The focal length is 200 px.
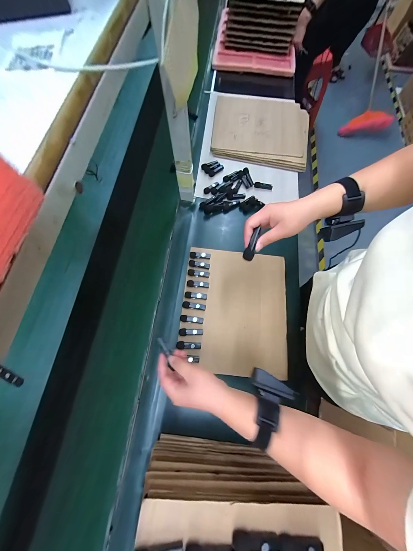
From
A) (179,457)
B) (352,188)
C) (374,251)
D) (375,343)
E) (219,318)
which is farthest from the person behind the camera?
(219,318)

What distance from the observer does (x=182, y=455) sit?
0.40 meters

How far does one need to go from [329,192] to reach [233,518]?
51.7 centimetres

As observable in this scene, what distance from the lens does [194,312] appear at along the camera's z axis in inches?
21.73

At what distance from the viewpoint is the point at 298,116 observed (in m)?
0.79

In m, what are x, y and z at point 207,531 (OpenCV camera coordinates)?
(0.001, 0.354, 0.272)

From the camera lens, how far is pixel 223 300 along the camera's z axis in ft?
1.88

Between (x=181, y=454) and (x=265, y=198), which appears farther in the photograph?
(x=265, y=198)

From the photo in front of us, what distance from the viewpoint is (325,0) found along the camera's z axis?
0.79m

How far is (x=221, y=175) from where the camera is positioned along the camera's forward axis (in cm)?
70.8

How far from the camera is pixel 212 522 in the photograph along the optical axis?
27.6cm

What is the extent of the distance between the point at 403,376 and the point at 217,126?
88.8 cm

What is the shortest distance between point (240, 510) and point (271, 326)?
0.36 m

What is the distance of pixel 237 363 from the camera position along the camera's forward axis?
1.710 feet

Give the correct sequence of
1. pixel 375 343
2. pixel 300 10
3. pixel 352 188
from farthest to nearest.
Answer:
pixel 300 10 > pixel 352 188 > pixel 375 343

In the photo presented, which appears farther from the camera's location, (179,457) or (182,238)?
(182,238)

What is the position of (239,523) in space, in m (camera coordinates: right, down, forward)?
(0.047, 0.351, 0.278)

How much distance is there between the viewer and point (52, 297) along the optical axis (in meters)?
0.69

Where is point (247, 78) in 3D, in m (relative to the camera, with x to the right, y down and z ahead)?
(0.194, -0.926, 0.928)

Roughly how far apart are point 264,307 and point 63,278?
0.70 metres

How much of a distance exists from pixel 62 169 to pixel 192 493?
0.46 metres

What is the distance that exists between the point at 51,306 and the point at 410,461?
3.009 ft

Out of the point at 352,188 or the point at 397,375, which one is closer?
the point at 397,375
